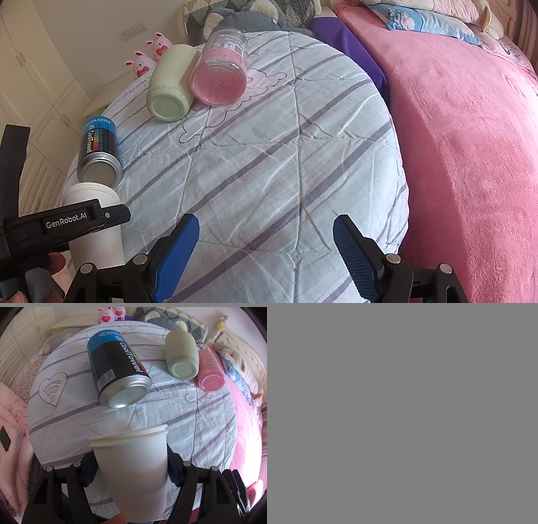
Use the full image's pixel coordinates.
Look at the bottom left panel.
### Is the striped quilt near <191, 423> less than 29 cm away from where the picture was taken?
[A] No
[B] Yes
[B] Yes

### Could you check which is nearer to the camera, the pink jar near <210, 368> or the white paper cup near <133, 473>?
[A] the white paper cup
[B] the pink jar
[A] the white paper cup

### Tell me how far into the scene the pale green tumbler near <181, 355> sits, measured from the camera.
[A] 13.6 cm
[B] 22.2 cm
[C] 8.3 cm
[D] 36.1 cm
[A] 13.6 cm

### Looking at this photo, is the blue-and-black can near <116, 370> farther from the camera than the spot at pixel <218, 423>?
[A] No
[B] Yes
[A] No

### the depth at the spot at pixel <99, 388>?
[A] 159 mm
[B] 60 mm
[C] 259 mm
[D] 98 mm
[D] 98 mm

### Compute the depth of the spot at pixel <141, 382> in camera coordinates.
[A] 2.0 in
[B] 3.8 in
[B] 3.8 in

